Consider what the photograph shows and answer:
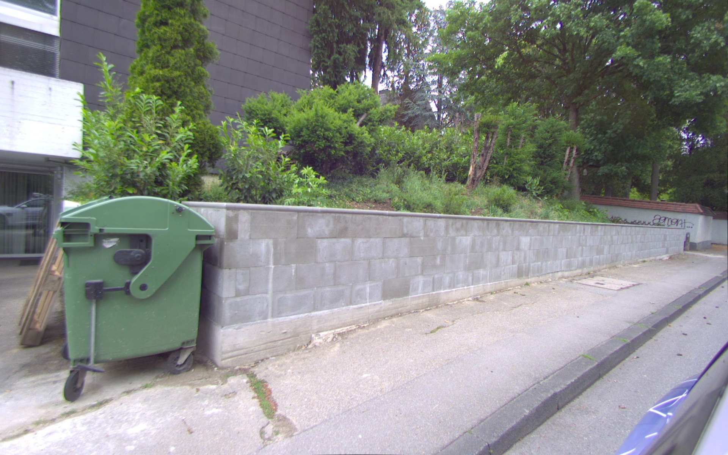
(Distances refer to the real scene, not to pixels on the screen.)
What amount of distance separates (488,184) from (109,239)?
1025 centimetres

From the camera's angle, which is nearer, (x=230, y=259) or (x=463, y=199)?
(x=230, y=259)

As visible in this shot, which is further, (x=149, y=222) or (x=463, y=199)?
(x=463, y=199)

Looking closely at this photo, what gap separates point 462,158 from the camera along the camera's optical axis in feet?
38.5

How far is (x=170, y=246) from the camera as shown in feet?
9.54

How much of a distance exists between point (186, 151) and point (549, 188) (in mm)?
12336

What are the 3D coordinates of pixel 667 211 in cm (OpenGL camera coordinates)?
(1593, 60, -1945)

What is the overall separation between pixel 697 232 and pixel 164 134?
944 inches

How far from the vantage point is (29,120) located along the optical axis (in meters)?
6.49

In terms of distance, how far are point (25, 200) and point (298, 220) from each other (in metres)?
8.67

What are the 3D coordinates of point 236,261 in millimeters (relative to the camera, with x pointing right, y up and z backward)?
(-1100, -328, -3376)

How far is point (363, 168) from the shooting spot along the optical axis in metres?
8.92

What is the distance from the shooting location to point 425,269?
5119 mm

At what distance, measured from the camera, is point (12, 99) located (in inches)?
249

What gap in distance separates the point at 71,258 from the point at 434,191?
726cm

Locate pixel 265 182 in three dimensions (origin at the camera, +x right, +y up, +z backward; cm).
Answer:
(-127, 52, -509)

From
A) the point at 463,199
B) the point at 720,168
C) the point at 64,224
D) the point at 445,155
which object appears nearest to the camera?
the point at 64,224

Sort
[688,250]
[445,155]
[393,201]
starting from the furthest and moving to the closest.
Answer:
[688,250] → [445,155] → [393,201]

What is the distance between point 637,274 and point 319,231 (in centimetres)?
886

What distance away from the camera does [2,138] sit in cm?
629

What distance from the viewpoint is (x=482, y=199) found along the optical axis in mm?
9602

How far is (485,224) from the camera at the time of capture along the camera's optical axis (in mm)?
6043

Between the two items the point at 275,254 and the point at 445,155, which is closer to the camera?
the point at 275,254
